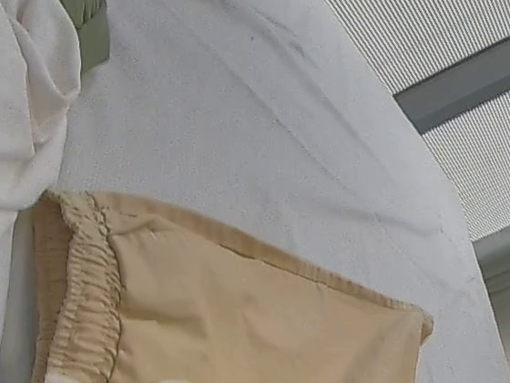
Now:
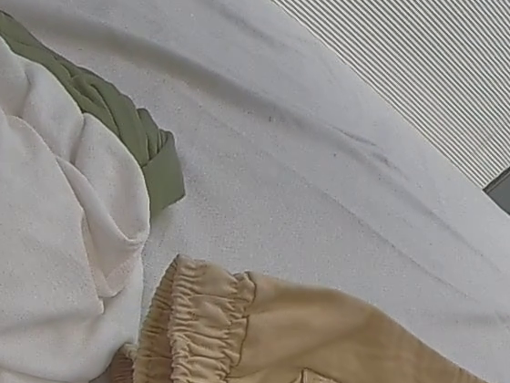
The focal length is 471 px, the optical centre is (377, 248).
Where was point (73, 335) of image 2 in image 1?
[11, 171]
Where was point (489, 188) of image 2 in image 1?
[402, 94]
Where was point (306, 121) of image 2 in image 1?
[232, 2]
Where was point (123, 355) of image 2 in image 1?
[46, 193]
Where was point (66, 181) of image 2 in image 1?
[15, 39]
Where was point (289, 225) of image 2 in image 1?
[198, 99]
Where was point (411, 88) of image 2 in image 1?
out of view
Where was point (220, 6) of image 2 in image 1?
out of view
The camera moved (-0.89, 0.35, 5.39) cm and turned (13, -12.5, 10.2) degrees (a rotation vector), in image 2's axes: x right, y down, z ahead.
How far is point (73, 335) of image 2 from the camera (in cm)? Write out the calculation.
In image 1: (11, 171)
Lens distortion: too large to triangulate
Depth ≈ 15.3 cm
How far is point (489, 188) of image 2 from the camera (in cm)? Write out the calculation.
In image 1: (402, 94)
Lens distortion: small
Corrected for the turn = (402, 94) rotated by (-13, 12.5, -10.2) degrees = (486, 192)
Parallax in y = 192 - 188 = 4 px, too small to triangulate
Depth ≈ 150.0 cm
